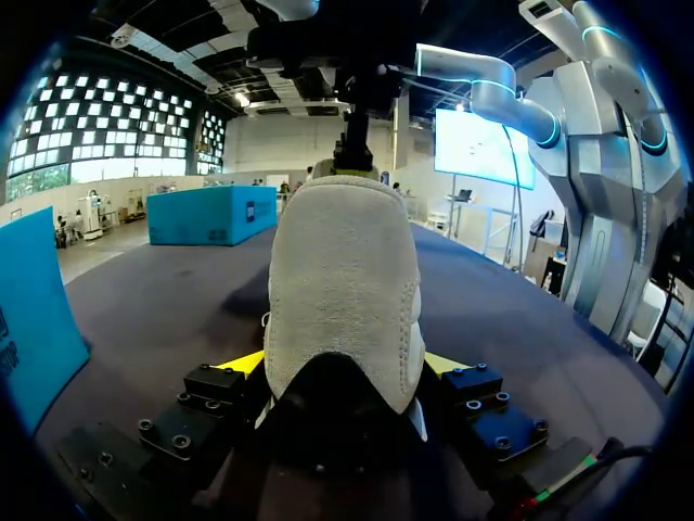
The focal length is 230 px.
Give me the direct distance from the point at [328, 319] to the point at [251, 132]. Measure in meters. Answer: 8.151 m
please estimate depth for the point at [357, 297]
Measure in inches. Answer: 3.3 in
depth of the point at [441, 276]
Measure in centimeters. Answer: 37.2 cm
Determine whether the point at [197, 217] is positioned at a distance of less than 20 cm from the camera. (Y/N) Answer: N
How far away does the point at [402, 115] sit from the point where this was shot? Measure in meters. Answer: 5.079 m
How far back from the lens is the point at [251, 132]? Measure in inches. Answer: 244.2 in
